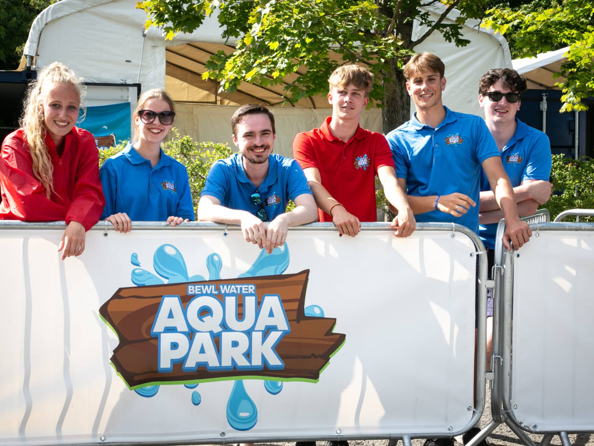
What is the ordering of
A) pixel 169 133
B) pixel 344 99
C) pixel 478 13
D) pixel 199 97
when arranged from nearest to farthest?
pixel 344 99
pixel 478 13
pixel 169 133
pixel 199 97

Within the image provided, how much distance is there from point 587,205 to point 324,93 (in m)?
4.96

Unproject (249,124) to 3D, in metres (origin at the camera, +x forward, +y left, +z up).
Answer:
(3.37, 0.28, 0.57)

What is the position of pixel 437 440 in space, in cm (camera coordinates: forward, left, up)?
(343, -83, -128)

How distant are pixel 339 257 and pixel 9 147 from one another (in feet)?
6.07

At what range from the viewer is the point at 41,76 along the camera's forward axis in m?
3.34

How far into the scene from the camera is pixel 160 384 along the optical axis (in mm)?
3051

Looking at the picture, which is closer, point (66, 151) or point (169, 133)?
point (66, 151)

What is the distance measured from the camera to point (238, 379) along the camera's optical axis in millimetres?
3087

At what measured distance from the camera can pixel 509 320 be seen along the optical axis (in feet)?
10.4

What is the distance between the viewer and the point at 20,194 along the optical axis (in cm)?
292

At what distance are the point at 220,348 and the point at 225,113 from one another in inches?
423

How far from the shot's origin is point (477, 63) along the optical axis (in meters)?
11.1

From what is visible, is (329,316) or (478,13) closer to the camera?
(329,316)

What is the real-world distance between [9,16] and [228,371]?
24.5 meters

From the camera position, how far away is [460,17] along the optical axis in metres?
7.93

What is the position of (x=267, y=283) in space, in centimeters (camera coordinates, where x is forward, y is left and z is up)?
(309, 16, -32)

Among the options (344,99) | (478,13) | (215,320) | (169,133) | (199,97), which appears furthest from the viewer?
(199,97)

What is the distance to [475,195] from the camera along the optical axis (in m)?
3.73

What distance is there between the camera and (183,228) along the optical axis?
10.0ft

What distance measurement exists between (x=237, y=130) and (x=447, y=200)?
1301 mm

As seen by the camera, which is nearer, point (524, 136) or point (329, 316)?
point (329, 316)

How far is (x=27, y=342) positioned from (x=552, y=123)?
13484 millimetres
